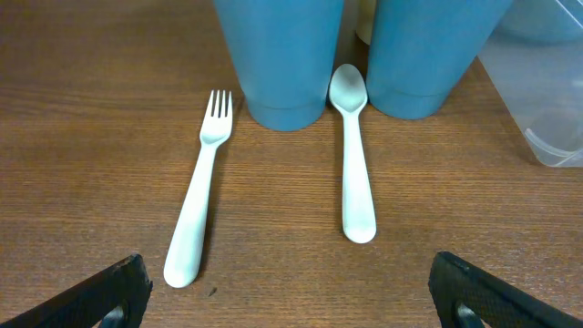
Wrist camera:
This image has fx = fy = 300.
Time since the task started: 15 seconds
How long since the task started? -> 15 seconds
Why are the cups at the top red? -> The cups at the top are blue, not red.
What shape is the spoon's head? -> The spoon's head is oval.
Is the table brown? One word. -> Yes
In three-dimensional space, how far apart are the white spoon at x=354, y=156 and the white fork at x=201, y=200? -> Roughly 5 inches.
